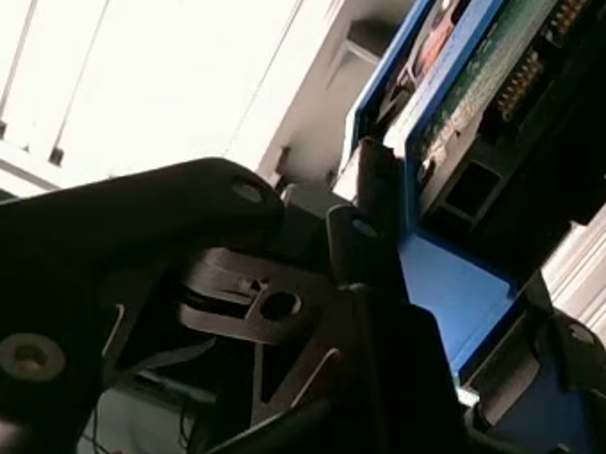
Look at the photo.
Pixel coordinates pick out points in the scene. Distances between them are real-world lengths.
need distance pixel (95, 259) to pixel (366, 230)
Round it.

2 in

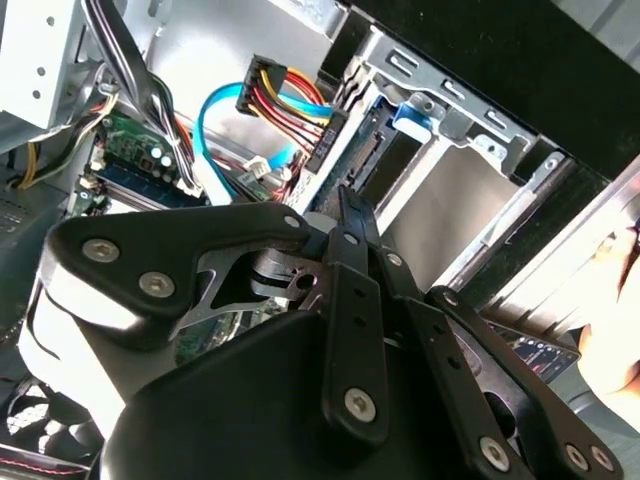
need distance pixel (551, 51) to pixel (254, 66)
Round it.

4 in

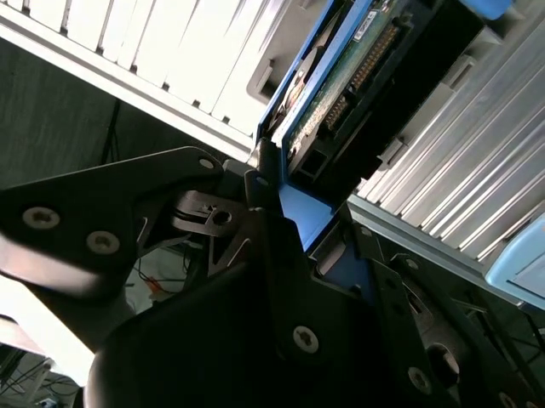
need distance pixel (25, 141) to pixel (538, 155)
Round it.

60 in

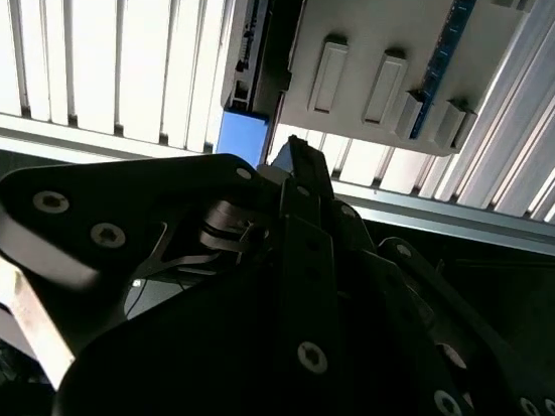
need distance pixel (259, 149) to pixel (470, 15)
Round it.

8 in

